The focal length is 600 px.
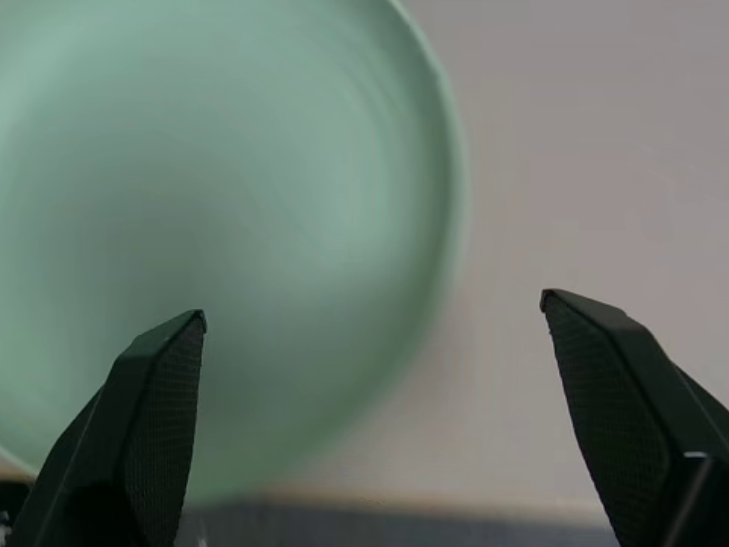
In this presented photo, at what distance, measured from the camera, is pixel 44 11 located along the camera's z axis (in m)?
0.229

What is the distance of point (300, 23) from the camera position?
0.213 meters

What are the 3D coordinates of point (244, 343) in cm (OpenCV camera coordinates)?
(-4.1, 2.4, 20.0)

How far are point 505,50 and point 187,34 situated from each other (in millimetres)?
115

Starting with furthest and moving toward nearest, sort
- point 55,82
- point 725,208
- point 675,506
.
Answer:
1. point 55,82
2. point 725,208
3. point 675,506

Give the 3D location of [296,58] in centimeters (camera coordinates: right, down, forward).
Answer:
(-2.4, -7.6, 21.1)

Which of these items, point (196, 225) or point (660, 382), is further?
point (196, 225)

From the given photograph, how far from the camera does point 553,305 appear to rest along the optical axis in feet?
0.393

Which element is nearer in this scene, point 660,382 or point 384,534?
point 660,382

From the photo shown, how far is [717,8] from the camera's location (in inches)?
7.72

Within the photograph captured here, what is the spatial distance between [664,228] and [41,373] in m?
0.217

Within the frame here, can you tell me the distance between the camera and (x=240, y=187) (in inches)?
8.18

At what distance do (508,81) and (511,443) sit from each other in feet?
0.384

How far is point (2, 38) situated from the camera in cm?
22.9

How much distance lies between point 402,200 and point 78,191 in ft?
0.395

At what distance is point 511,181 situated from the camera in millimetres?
196

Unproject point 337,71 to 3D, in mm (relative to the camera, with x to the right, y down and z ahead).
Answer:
(-10, -70, 209)

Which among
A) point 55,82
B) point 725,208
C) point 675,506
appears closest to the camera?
point 675,506

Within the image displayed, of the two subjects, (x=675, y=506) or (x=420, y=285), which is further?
(x=420, y=285)

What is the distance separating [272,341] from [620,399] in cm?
12.8

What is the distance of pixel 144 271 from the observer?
0.684 ft

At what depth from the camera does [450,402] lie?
18.9 cm
